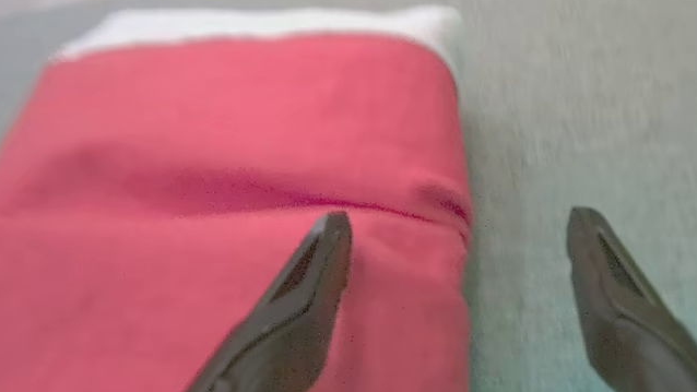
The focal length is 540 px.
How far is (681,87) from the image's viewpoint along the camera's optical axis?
0.536 ft

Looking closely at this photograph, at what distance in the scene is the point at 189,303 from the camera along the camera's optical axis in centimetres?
11.5

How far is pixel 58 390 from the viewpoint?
113mm

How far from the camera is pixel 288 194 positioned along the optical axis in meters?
0.13

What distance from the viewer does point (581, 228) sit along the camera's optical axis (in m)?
0.10

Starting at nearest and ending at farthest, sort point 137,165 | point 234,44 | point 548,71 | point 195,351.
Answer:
point 195,351 < point 137,165 < point 234,44 < point 548,71

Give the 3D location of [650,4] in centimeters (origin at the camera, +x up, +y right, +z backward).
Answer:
(7.8, 12.1, -19.8)

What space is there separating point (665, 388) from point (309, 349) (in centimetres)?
5.3

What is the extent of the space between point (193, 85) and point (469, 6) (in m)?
0.13

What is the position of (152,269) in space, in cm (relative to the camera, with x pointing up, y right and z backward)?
(-1.5, -4.0, -12.0)

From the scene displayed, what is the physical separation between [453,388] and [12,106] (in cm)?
24.3

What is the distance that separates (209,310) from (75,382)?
0.091 feet

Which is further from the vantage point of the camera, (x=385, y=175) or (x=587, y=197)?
(x=587, y=197)

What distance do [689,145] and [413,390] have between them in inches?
4.51

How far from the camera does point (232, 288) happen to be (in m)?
0.11

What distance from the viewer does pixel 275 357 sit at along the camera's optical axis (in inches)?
3.22

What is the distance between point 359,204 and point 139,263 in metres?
0.05

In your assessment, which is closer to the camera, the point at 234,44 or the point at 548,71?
the point at 234,44

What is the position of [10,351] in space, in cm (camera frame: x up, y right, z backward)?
(-3.1, -6.7, -12.0)

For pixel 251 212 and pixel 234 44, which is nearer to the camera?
pixel 251 212

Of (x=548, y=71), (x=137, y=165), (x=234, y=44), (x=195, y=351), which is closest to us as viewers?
(x=195, y=351)

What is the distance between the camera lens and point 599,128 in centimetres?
16.1

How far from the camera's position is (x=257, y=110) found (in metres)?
0.14
